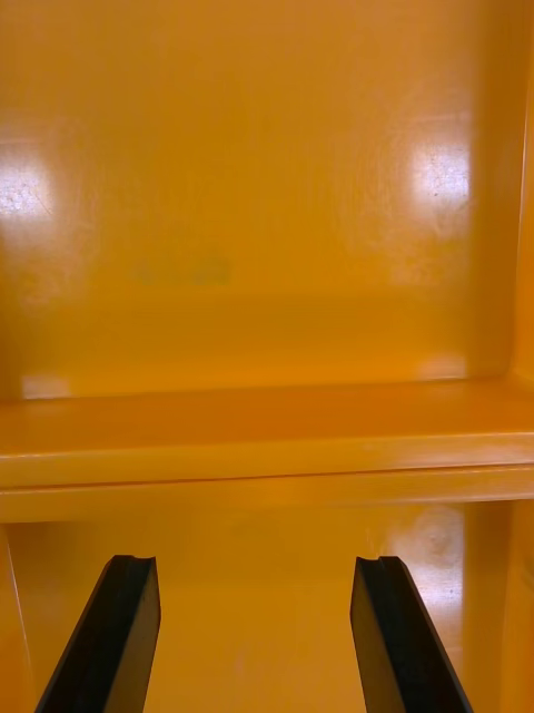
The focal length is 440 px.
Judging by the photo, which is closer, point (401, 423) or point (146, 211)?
point (401, 423)

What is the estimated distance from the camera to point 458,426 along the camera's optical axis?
18.9 cm

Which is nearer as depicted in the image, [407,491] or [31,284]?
[407,491]

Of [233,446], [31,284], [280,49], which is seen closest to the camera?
[233,446]

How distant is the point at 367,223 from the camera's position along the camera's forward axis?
22.5 cm

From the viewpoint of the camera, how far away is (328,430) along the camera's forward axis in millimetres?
191

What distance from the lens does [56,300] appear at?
0.233 metres

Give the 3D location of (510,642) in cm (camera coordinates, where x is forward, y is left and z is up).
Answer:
(27.5, -16.0, -18.1)

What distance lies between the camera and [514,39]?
0.209 meters

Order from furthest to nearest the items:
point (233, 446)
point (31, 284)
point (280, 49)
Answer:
point (31, 284)
point (280, 49)
point (233, 446)

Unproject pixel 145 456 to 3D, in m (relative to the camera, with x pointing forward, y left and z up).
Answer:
(0.183, 0.047, -0.042)

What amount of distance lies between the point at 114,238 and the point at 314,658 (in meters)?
0.282

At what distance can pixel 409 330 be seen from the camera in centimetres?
23.6

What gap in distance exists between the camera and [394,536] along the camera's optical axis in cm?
26.2

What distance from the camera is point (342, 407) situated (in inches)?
8.50

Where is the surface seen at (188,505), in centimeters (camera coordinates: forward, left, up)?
(18.7, 2.9, -6.4)

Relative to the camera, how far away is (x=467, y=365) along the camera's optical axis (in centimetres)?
24.1

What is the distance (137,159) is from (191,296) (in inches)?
2.87

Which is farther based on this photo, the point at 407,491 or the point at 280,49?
the point at 280,49

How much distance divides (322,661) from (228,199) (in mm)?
286

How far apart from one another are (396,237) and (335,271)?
0.036 meters

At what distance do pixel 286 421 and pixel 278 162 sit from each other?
0.128m

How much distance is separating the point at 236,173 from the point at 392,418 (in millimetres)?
141
